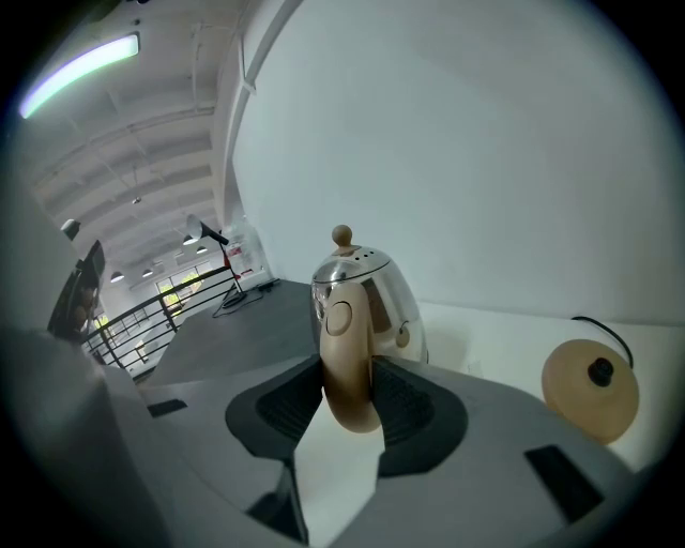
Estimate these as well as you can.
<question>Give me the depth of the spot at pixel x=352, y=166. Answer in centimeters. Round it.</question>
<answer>about 38 centimeters</answer>
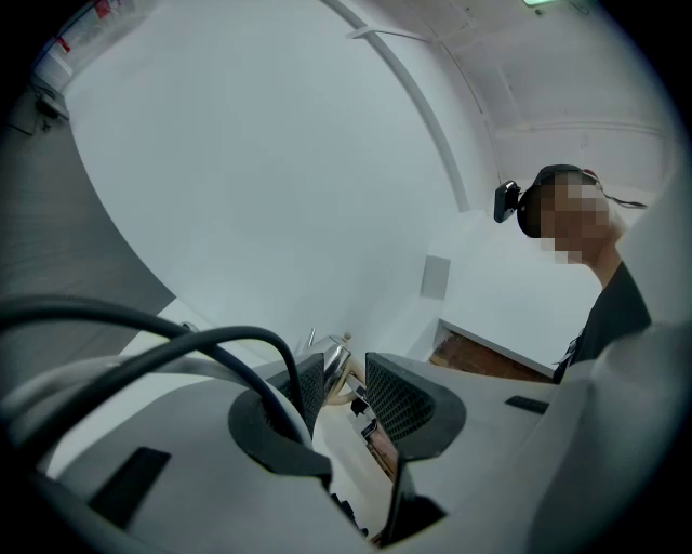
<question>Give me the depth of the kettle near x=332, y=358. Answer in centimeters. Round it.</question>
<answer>about 45 centimeters</answer>
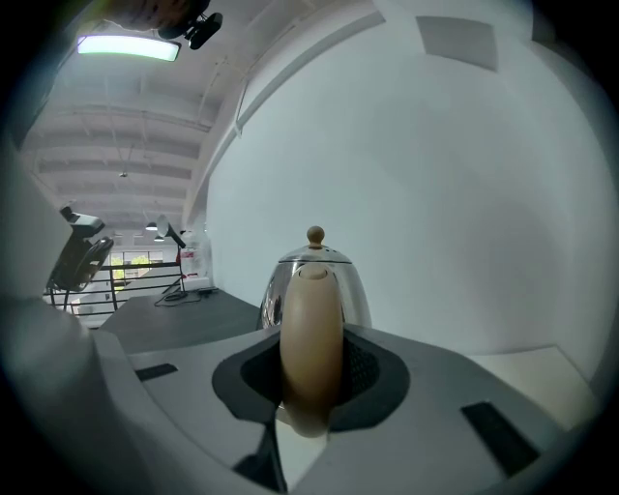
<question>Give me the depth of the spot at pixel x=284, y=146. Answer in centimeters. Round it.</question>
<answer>about 57 centimeters</answer>
